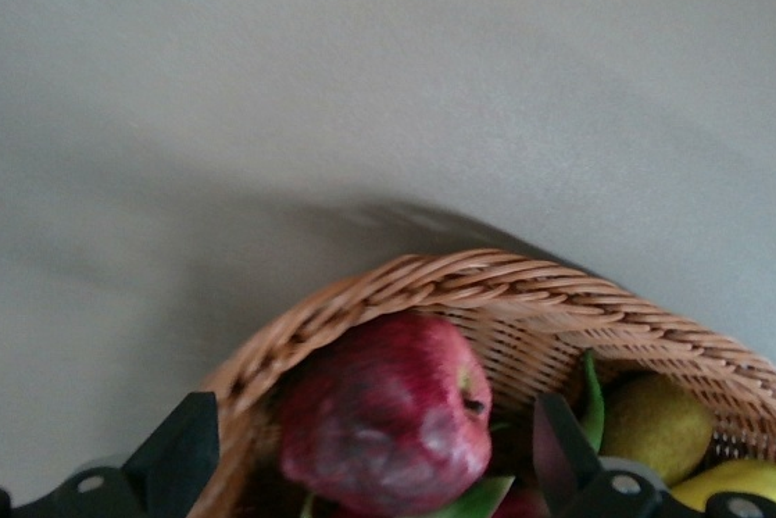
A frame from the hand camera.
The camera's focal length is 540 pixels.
the apple at (385, 410) est. width:
7.9 centimeters
the apple at (385, 410) vs the pear at (660, 427) closest:
the apple
